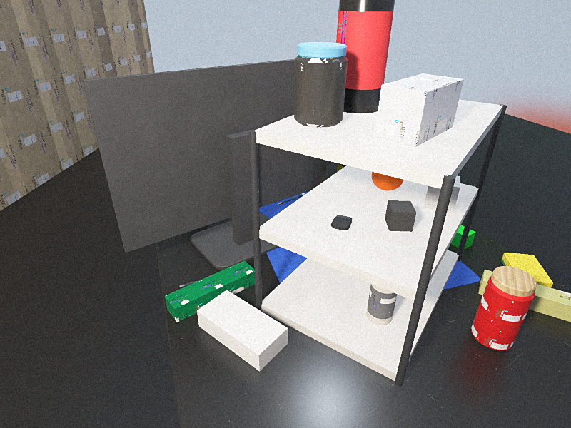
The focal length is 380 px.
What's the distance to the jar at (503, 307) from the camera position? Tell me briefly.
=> About 61.6 centimeters from the camera.
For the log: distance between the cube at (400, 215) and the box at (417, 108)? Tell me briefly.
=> Roughly 20.1 centimeters.
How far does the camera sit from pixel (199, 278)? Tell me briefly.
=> The camera is 82.5 centimeters from pixel (199, 278).
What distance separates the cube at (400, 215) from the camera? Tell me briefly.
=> The depth is 62.8 centimeters.
